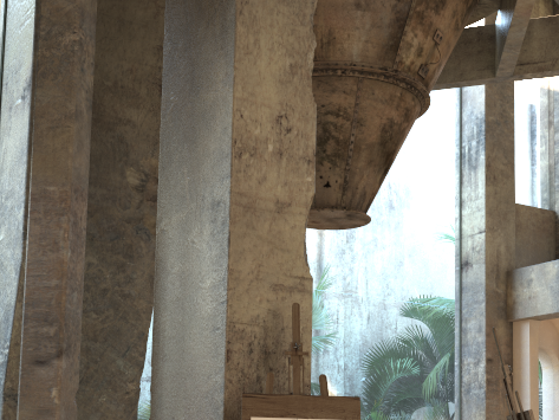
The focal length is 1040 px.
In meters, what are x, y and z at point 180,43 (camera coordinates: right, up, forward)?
(-0.70, 1.16, 7.48)

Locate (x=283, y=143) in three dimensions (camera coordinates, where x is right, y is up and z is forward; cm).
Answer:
(2, 42, 678)

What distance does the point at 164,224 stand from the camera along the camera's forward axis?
23.9ft

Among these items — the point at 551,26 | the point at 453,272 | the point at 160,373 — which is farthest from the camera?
the point at 453,272

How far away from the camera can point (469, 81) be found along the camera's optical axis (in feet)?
40.8

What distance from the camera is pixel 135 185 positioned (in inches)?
399

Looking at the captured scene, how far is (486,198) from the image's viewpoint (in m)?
14.8

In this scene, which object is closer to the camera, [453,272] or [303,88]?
[303,88]

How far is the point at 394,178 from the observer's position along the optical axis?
59.6 m

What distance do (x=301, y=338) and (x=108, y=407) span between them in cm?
387

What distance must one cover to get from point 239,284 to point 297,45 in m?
1.68

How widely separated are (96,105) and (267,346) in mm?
4409

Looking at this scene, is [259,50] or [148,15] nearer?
[259,50]

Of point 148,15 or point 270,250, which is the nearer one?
point 270,250

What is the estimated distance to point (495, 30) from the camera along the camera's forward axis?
1241 centimetres

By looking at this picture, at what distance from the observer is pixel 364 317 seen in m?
56.3

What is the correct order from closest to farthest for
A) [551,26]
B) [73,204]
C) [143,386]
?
[73,204], [551,26], [143,386]

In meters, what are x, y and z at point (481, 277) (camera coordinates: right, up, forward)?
(2.82, -0.95, 14.56)

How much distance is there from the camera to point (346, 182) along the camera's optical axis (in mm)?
10249

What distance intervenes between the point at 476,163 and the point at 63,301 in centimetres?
901

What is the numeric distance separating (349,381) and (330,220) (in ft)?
147

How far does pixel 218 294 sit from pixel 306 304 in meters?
0.59

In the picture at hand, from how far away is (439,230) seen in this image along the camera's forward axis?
197 ft
